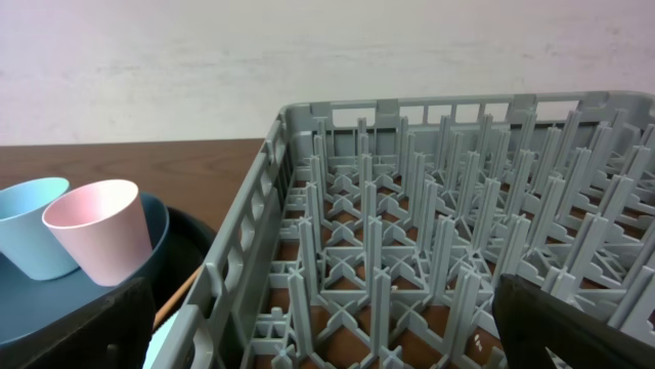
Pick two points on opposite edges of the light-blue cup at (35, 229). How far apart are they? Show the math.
Real size ≈ 10.2 cm
Endpoints: (30, 180), (41, 280)
Size in the image = √((41 - 30)² + (280 - 180)²) = 101 px
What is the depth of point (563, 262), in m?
0.298
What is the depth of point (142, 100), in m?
0.611
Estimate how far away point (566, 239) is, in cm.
32.0
